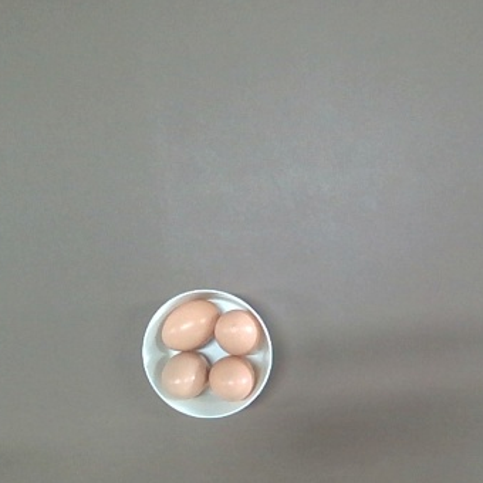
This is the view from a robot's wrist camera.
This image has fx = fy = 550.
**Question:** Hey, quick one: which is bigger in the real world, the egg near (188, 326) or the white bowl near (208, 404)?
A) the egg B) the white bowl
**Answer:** B) the white bowl

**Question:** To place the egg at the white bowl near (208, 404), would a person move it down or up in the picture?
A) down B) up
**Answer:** A) down

